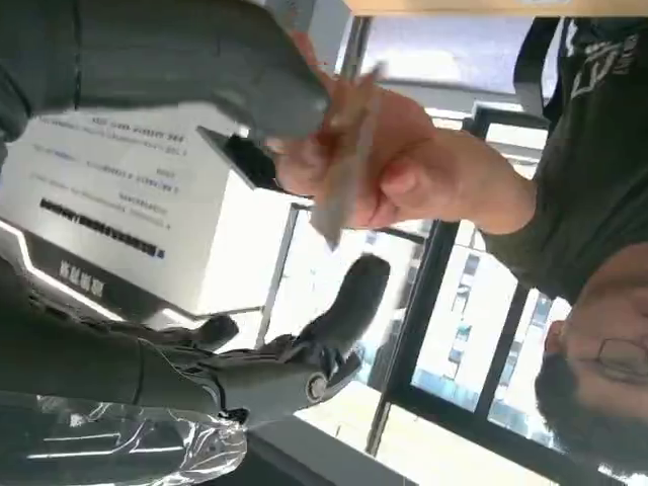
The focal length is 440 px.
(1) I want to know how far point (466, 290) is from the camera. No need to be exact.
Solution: In camera coordinates, point (466, 290) has a depth of 327 centimetres.
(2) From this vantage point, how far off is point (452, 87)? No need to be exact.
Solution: Judging by eye, point (452, 87) is 308 centimetres from the camera.
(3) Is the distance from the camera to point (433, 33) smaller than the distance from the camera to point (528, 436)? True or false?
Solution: true
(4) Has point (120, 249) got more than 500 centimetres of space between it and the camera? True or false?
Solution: false
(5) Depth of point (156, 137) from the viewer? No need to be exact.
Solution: Along the camera's viewing axis, point (156, 137) is 299 centimetres out.
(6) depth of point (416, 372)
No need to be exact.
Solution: Judging by eye, point (416, 372) is 331 centimetres from the camera.
